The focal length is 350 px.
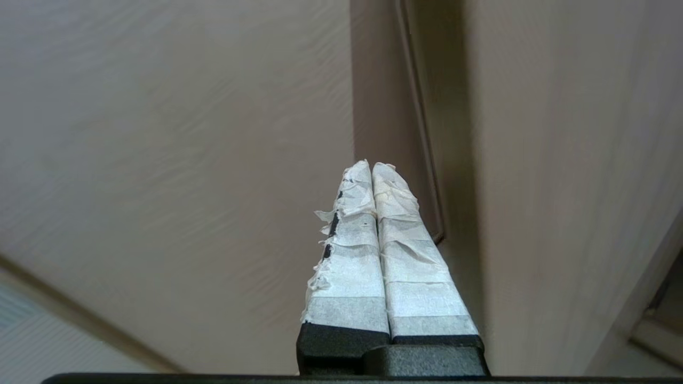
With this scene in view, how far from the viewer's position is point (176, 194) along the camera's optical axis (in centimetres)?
42.4

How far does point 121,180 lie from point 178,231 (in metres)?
0.094

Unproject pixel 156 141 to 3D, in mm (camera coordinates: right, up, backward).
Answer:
(-222, 64, -413)

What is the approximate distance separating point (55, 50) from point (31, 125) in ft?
0.291

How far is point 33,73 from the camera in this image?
36.4cm

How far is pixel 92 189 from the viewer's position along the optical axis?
416 millimetres

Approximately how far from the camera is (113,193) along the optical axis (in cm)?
42.3

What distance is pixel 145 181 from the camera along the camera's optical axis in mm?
426

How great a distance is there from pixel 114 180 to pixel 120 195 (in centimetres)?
2.0

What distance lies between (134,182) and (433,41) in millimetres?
452

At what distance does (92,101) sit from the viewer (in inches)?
15.59

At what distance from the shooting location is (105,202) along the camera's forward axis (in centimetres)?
41.7

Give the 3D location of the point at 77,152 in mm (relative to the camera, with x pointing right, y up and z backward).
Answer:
(-315, 50, -409)

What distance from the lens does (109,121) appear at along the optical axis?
0.415 meters

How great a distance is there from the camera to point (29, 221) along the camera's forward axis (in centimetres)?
40.1

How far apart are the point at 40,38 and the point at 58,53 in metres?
0.019

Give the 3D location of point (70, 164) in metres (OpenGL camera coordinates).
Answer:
(-0.322, 0.036, -0.407)

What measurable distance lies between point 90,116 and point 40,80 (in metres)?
0.054
